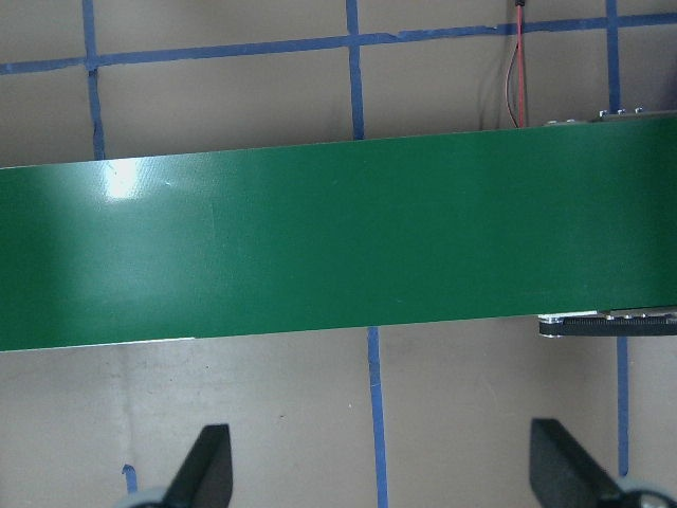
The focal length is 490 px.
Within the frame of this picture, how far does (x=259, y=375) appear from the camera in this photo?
47.5 cm

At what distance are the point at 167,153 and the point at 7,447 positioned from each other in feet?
1.087

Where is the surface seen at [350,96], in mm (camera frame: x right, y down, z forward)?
(9, -144, 451)

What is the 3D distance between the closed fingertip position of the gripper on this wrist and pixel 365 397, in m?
0.326

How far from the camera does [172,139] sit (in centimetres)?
45.6

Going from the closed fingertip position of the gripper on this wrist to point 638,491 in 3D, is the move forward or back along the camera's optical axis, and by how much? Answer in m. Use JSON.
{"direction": "back", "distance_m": 0.055}

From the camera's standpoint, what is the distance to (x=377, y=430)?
0.479 meters

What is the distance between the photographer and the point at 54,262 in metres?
0.398

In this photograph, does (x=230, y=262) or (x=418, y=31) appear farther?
(x=418, y=31)

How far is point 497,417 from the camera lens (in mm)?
477

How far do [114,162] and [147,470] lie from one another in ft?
0.988

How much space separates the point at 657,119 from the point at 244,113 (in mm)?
344

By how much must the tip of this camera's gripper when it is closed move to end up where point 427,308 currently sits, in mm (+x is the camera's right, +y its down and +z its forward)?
(58, -14, 234)

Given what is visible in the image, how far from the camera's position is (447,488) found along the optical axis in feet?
1.586

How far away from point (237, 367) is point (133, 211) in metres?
0.178

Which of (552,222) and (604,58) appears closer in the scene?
(552,222)

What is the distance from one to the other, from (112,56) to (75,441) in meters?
0.371

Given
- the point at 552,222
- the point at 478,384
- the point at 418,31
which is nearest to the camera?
the point at 552,222

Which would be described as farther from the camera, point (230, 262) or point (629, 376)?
point (629, 376)

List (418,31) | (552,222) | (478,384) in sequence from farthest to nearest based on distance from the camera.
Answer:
(478,384), (418,31), (552,222)

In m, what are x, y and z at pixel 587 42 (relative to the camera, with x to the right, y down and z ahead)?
(0.224, -0.192, 0.445)

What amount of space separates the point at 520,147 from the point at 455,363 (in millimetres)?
210

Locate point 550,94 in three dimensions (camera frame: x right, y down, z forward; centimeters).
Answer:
(19.2, -14.6, 45.0)

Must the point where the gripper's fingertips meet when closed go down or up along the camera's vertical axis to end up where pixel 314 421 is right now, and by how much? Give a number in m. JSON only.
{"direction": "down", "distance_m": 0.105}

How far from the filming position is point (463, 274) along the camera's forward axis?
0.392m

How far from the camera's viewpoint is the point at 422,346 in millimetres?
471

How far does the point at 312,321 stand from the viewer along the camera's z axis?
397 mm
